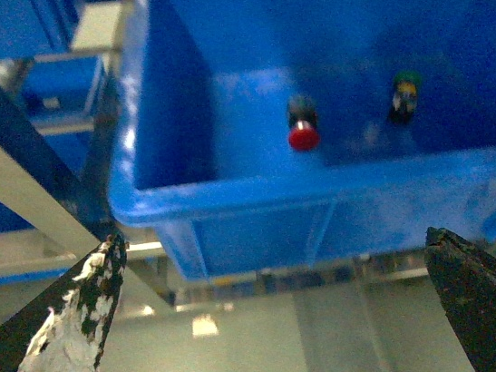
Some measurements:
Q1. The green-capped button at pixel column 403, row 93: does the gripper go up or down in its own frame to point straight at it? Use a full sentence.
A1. For pointing at the green-capped button at pixel column 403, row 93, the required vertical shift in the gripper's own frame is down.

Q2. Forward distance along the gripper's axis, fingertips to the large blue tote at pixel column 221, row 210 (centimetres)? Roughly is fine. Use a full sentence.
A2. In the pointing direction, the distance still to close between the jaws and the large blue tote at pixel column 221, row 210 is 11 centimetres.

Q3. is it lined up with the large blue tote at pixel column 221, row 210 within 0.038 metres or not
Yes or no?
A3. no

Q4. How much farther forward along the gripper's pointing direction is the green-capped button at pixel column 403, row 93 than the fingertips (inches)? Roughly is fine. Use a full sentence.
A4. Along the tool axis, the green-capped button at pixel column 403, row 93 sits beyond the tool tip by 15 inches.

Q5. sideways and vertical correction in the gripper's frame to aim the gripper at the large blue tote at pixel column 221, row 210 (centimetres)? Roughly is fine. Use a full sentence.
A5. Aligning the claw with the large blue tote at pixel column 221, row 210 in the tool frame takes 2 centimetres left and 7 centimetres down.

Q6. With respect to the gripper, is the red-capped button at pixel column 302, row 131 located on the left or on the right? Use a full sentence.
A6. With respect to the fingers, the red-capped button at pixel column 302, row 131 is located on the right.

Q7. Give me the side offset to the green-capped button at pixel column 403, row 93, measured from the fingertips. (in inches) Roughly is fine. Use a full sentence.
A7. With respect to the gripper tips, the lateral displacement of the green-capped button at pixel column 403, row 93 is 8 inches right.

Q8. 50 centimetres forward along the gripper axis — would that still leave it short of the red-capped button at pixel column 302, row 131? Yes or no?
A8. no

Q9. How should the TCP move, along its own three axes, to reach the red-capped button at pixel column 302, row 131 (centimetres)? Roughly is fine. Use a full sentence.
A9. In the end effector's own frame, reaching the red-capped button at pixel column 302, row 131 takes a move of 6 centimetres right, 13 centimetres down and 33 centimetres forward.

